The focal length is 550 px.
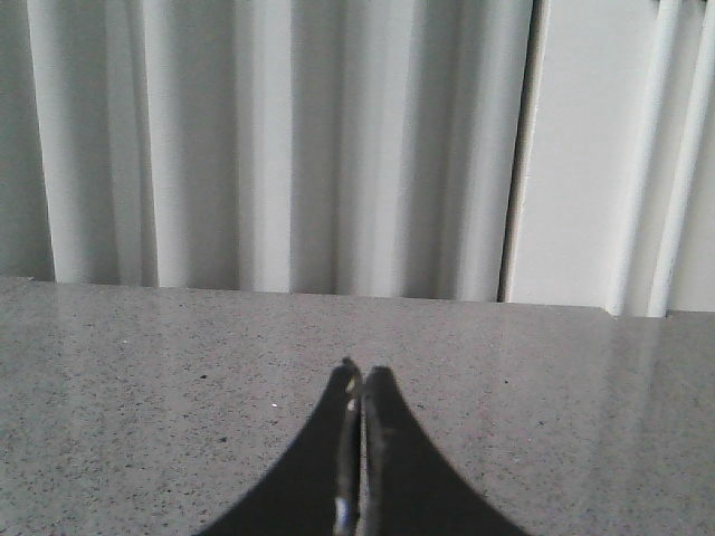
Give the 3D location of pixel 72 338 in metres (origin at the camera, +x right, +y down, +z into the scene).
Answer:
(-0.268, 0.077, 0.511)

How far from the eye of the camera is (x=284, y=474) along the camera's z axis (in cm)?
7.7

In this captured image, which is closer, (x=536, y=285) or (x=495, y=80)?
(x=495, y=80)

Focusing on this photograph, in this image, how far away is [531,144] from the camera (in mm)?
612

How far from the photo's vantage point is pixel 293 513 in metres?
0.07

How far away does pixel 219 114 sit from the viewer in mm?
634

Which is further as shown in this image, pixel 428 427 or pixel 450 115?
pixel 450 115

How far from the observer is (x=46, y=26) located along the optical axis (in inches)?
23.52

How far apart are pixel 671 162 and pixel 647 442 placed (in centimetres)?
34.6

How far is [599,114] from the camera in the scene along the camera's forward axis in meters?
0.60

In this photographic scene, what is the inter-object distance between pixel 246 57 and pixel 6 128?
12.14 inches

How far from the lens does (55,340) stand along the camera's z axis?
509 millimetres

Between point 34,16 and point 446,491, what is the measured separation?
0.70 metres

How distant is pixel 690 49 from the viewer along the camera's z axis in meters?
0.58

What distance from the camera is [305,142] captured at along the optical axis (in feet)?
2.06

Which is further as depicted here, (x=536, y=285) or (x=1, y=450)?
(x=536, y=285)

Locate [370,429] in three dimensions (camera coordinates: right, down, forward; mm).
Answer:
(1, 29, 93)

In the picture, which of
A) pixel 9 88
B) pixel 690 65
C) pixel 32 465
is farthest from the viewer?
pixel 9 88

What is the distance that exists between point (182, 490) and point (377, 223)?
397 millimetres

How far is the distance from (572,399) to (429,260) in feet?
0.89

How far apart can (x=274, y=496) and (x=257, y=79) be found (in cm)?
59.4

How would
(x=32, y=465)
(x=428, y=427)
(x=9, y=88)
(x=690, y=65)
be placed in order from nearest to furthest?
(x=32, y=465)
(x=428, y=427)
(x=690, y=65)
(x=9, y=88)

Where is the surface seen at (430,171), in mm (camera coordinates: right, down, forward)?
(81, -100, 644)
